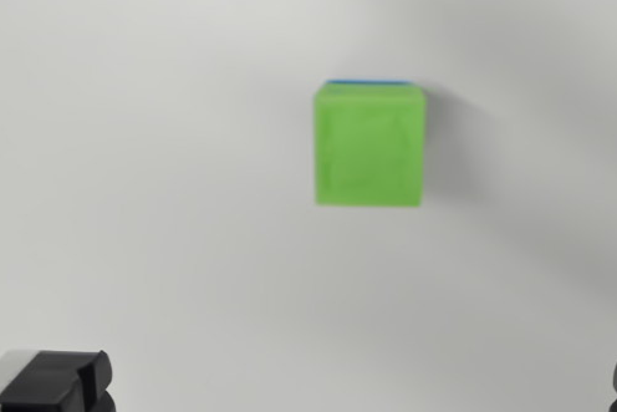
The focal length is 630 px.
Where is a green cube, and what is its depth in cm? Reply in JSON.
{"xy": [370, 122], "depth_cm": 30.5}
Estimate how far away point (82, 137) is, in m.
0.410
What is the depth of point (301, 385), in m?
0.463
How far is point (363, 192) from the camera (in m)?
0.315
